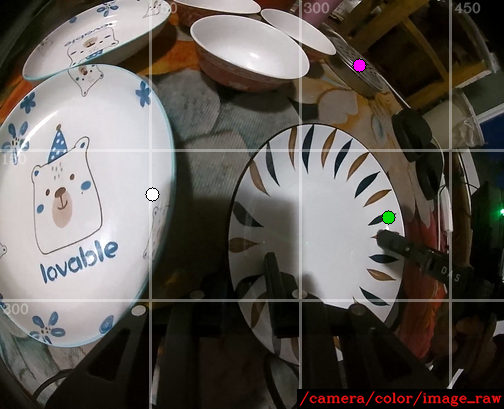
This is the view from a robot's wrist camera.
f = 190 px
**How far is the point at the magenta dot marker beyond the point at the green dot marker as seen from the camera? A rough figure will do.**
0.05 m

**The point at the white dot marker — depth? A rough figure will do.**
0.10 m

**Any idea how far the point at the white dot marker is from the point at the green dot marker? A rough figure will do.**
0.22 m

